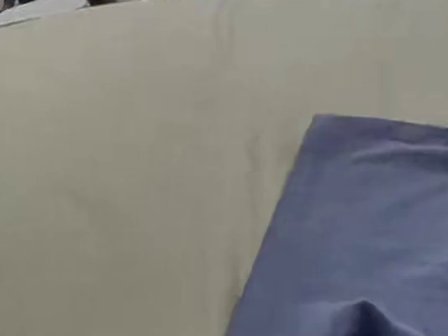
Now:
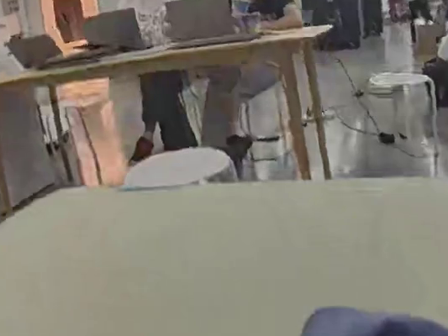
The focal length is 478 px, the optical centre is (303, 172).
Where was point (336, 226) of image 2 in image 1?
[190, 21]
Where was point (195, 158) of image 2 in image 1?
[50, 4]
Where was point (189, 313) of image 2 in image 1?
[31, 102]
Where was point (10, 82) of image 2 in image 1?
out of view
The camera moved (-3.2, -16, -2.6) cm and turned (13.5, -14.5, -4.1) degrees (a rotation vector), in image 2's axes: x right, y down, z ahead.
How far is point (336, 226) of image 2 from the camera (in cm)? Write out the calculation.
In image 1: (190, 21)
Lens distortion: too large to triangulate
Estimated depth ≈ 81.6 cm
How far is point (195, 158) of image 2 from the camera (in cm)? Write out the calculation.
In image 1: (50, 4)
Lens distortion: too large to triangulate
Estimated depth ≈ 139.3 cm
